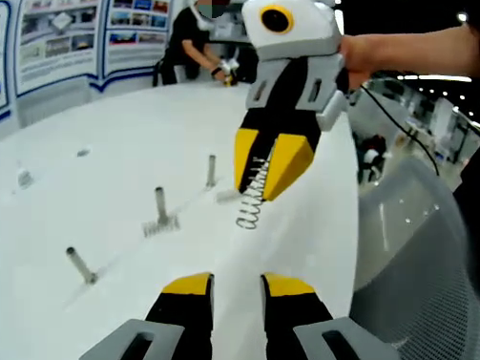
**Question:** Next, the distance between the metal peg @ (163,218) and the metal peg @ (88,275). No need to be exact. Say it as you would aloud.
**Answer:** thirteen centimetres

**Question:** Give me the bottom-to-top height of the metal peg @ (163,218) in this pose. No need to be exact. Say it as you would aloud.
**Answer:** six centimetres

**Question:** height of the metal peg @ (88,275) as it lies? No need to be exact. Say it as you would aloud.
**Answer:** six centimetres

